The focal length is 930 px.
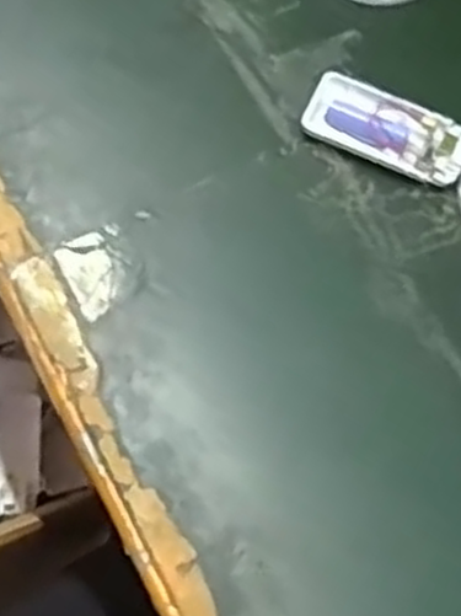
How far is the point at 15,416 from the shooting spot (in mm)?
741

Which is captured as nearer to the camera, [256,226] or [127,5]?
[256,226]

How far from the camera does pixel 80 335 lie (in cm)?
50.5

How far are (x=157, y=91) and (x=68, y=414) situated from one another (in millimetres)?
208

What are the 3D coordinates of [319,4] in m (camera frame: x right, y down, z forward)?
(0.058, -0.198, 0.595)

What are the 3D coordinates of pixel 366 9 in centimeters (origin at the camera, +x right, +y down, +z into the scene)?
(8.9, -19.4, 59.6)

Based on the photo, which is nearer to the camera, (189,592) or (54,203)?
(189,592)

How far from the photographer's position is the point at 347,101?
55.4 cm

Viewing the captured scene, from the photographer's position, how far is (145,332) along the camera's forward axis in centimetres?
51.0

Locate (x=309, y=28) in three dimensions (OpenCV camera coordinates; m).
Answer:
(0.051, -0.179, 0.589)

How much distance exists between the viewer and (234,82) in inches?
22.59

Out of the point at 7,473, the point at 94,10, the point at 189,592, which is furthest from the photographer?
the point at 7,473

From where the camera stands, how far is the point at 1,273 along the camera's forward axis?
0.52 meters

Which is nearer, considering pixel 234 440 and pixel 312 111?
pixel 234 440

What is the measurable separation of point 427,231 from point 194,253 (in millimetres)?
134

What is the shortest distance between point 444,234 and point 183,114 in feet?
0.56

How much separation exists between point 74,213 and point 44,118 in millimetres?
68

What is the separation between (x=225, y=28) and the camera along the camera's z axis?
1.926 ft

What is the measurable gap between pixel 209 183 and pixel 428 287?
5.46 inches

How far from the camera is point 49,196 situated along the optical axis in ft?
1.76

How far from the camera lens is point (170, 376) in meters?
0.50

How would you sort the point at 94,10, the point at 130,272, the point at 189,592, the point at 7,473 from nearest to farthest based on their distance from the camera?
the point at 189,592 < the point at 130,272 < the point at 94,10 < the point at 7,473

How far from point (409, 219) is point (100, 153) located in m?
0.19
